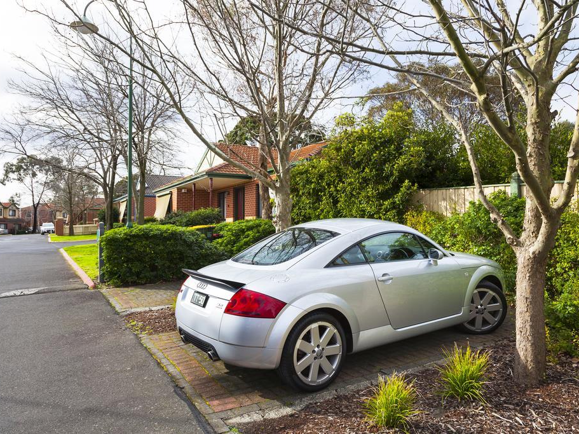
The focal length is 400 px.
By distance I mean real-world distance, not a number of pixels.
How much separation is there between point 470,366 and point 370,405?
94 centimetres

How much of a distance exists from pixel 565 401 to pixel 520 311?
0.76 m

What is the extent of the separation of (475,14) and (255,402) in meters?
4.10

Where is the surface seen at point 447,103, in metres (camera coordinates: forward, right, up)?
(4.54, 1.79, 1.28)

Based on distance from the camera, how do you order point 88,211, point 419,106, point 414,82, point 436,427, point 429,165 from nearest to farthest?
point 436,427
point 414,82
point 429,165
point 419,106
point 88,211

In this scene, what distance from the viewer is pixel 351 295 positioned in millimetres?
3885

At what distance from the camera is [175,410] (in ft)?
11.2

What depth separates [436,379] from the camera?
375cm

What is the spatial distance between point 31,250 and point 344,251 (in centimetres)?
2089

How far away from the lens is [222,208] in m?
22.5

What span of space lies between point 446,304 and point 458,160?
17.2ft

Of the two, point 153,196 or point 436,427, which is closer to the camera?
point 436,427

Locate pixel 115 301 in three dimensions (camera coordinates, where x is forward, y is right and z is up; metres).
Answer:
(7.49, -3.20, -1.56)

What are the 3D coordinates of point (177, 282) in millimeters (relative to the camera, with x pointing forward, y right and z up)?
(9263, -2567, -1494)

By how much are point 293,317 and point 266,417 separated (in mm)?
814

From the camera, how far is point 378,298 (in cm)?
407

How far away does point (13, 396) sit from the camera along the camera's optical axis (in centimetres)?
373

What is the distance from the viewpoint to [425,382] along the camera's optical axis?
370cm

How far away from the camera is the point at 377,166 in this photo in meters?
9.15

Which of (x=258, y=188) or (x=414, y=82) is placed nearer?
(x=414, y=82)

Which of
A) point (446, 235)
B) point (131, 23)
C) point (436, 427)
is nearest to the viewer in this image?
point (436, 427)

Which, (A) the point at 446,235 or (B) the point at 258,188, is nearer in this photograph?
(A) the point at 446,235

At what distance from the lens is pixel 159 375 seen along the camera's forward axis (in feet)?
13.7
